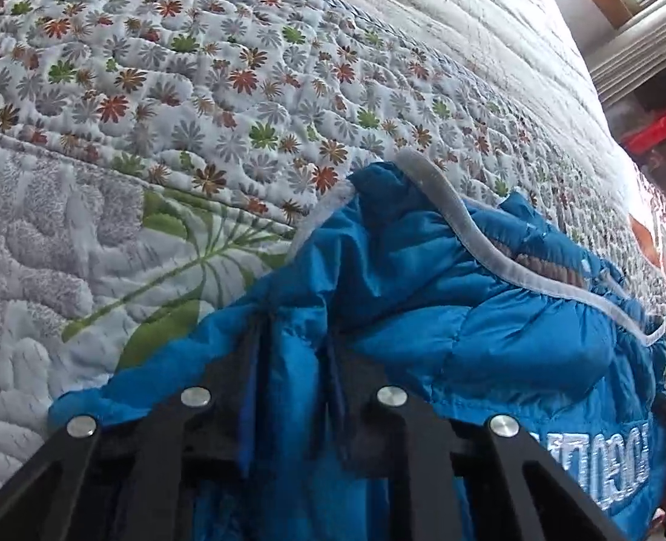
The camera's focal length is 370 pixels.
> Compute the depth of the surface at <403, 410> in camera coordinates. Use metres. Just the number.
0.077
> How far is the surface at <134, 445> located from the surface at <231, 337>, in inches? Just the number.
2.1
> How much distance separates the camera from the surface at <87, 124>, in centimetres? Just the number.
11.9
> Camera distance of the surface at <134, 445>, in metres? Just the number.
0.063
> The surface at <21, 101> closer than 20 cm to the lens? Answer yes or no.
yes
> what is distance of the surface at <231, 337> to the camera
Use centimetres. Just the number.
11.4
